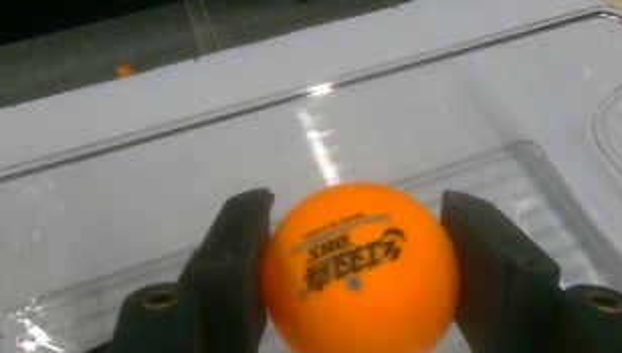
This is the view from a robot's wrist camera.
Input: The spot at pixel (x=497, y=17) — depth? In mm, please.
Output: It's roughly 272 millimeters from the lens.
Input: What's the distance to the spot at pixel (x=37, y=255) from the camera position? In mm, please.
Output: The spot at pixel (x=37, y=255) sits about 185 millimeters away.
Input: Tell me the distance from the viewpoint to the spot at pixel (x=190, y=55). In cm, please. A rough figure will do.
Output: Looks like 119 centimeters.
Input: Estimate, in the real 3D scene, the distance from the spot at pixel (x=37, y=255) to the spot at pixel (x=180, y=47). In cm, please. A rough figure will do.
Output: 112 centimeters or so.
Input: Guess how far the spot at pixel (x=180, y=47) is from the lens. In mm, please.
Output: Close to 1205 millimeters.
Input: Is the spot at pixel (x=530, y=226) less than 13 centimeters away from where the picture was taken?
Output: nope
